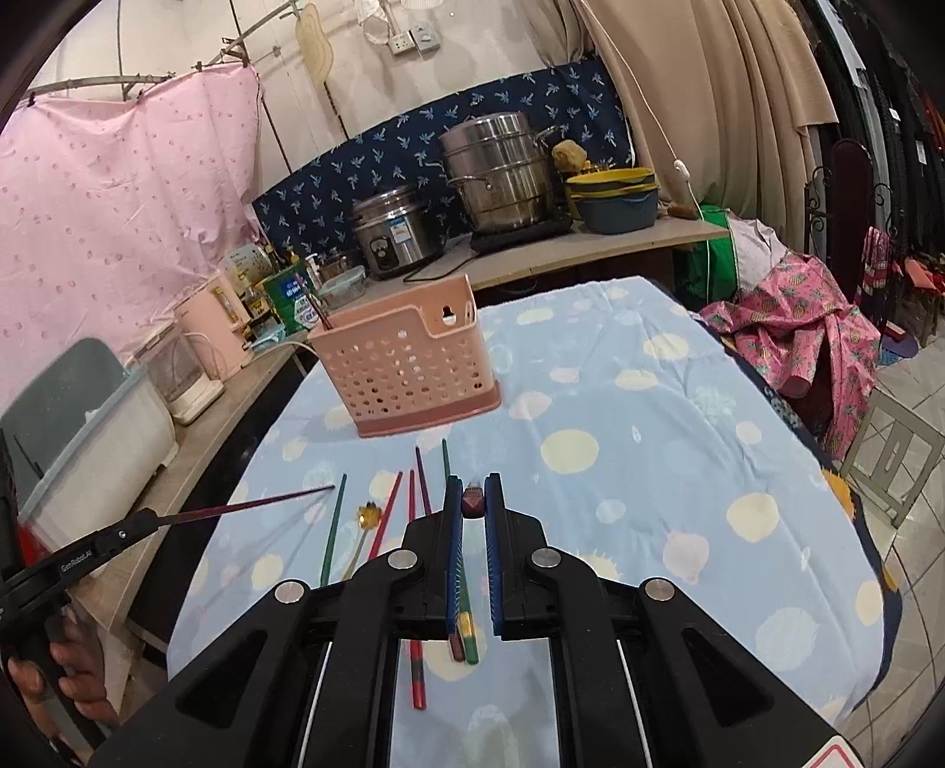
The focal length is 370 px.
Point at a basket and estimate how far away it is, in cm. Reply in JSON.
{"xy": [405, 361], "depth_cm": 38.4}
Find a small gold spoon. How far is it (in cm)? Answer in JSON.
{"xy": [369, 516], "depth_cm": 33.3}
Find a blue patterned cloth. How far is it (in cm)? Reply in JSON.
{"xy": [306, 211], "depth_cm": 119.7}
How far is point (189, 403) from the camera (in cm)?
64.5
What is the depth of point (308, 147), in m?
1.111
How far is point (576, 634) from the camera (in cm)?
5.0
